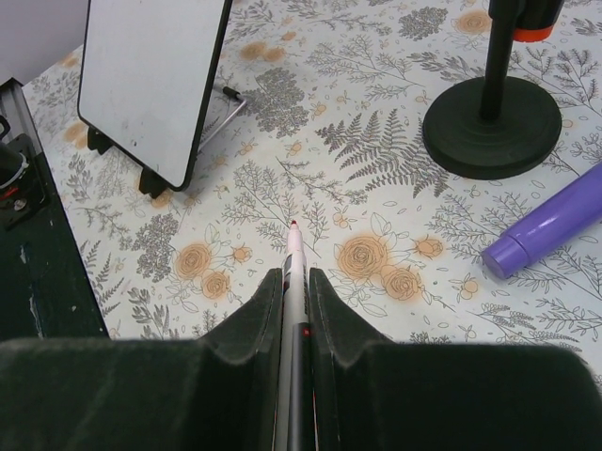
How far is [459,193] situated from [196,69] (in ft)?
0.891

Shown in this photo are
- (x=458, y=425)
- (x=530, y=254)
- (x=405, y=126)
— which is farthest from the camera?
(x=405, y=126)

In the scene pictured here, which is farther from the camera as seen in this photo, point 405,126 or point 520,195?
point 405,126

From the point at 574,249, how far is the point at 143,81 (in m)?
0.450

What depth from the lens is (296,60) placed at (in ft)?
1.582

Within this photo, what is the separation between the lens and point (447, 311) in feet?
0.911

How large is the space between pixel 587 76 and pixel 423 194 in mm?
190

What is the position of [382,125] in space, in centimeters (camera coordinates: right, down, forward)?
(8.4, -10.9, 38.5)

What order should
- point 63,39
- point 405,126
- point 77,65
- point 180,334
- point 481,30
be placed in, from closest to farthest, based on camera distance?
point 180,334
point 405,126
point 481,30
point 77,65
point 63,39

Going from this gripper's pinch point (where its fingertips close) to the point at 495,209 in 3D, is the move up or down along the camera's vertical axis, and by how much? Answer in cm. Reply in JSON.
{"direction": "up", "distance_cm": 3.6}

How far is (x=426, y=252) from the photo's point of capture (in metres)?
0.305

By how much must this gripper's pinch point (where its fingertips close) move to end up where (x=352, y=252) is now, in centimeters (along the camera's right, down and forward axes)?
(4.6, 0.1, 17.6)

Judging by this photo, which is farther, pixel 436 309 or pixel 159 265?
pixel 159 265

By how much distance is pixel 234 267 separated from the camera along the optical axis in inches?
13.97

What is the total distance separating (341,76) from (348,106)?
53 millimetres

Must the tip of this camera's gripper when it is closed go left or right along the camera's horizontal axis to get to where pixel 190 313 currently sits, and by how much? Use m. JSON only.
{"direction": "left", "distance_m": 0.102}

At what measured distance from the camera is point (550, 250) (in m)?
0.258

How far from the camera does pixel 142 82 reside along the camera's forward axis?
42.1cm

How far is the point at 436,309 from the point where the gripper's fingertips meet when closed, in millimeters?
173

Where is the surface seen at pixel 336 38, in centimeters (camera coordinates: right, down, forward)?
(4.6, -25.1, 48.0)

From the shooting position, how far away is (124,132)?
1.491 feet

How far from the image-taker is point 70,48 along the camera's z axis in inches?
29.09

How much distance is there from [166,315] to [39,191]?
0.313 metres

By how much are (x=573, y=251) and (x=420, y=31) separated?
0.309 m

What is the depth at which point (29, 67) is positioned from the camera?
2.370ft

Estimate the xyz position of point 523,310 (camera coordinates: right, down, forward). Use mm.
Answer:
(159, 58, 262)

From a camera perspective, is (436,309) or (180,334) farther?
(180,334)
